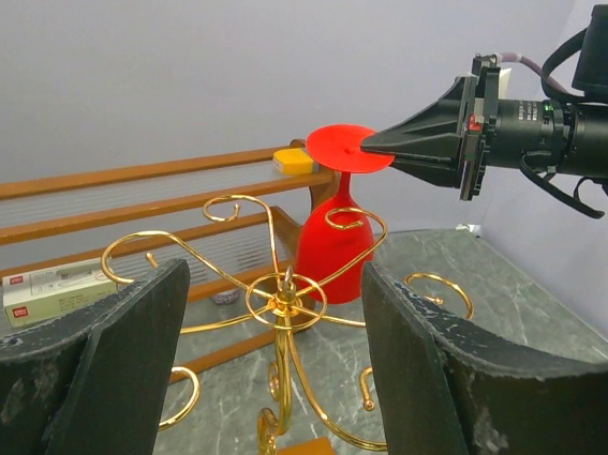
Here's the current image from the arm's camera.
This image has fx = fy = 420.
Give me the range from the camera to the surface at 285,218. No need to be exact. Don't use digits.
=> Six hundred seventy-three millimetres.
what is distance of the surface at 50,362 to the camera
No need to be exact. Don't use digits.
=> Sixty-seven millimetres.
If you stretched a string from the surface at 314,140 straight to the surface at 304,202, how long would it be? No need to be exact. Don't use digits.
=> Five hundred thirty-three millimetres.
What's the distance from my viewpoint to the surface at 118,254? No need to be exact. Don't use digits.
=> Five hundred fifty-nine millimetres.
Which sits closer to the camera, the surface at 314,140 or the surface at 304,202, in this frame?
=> The surface at 314,140.
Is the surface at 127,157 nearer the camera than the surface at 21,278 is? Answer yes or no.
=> No.
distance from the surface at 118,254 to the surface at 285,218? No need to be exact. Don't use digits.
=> Two hundred fifty-four millimetres.
